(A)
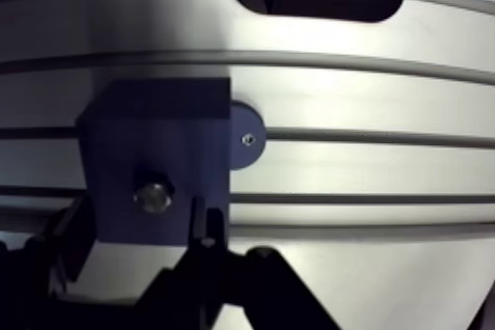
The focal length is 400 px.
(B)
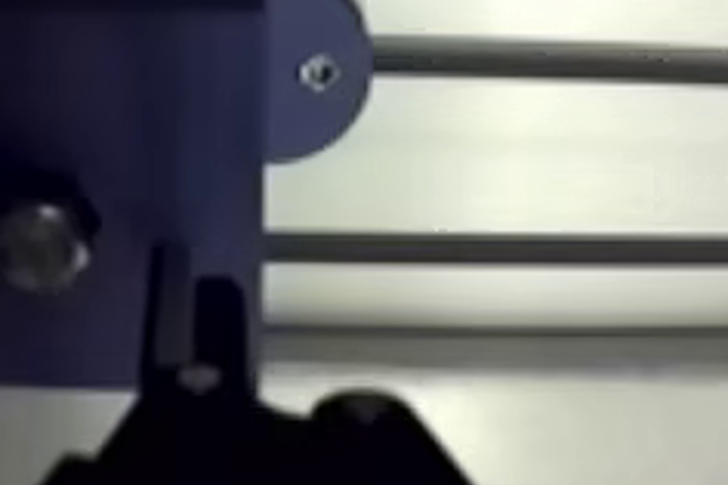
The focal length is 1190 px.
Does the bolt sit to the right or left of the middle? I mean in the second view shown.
left
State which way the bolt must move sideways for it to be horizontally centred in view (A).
right
